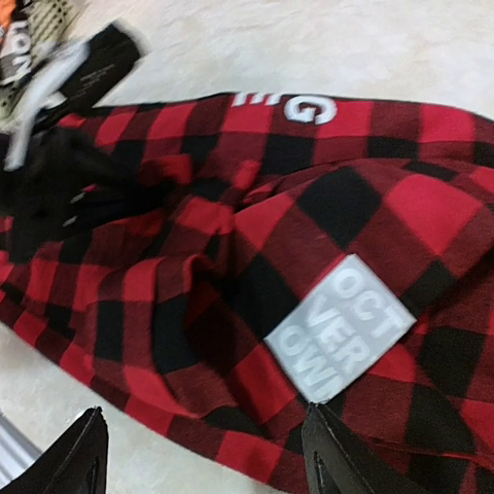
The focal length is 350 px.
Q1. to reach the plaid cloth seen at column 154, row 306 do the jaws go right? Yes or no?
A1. no

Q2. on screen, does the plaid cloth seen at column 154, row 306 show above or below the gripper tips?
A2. above

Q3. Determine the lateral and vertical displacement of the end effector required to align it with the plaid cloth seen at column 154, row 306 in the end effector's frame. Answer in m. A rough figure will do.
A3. left by 0.03, then down by 0.02

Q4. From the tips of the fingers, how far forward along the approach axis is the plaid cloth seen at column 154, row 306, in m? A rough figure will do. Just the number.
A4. 0.09

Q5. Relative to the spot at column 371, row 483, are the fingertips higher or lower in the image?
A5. higher

